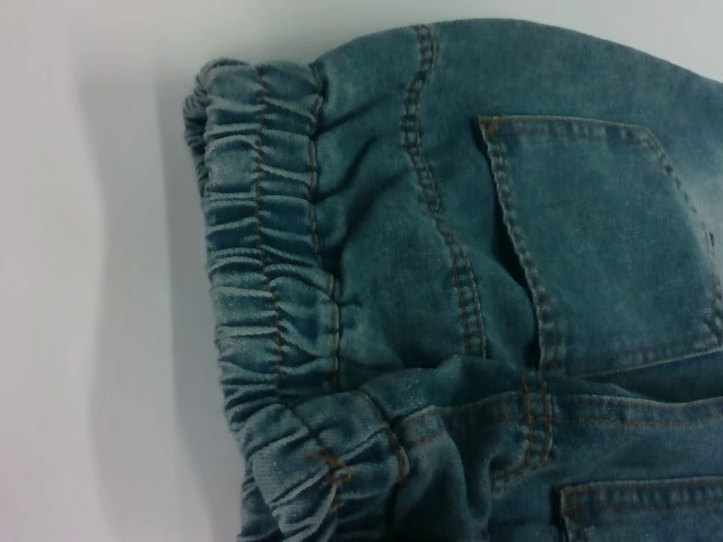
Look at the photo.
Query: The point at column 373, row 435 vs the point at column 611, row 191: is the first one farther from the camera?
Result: No
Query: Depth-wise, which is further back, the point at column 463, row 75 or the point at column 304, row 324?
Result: The point at column 463, row 75
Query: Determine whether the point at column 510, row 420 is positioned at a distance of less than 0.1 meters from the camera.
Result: No
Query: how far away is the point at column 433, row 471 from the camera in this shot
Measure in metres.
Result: About 0.210 meters
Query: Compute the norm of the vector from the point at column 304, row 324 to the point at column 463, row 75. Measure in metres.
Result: About 0.130 meters
